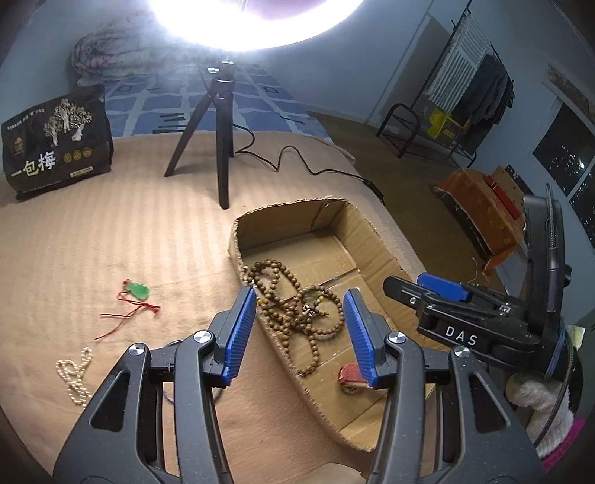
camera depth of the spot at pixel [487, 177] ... 127.6 cm
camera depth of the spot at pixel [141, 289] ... 20.1 cm
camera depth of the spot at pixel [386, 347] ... 7.4 cm
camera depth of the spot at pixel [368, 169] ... 128.7 cm
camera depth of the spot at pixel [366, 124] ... 188.4 cm
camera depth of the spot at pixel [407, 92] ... 166.9 cm
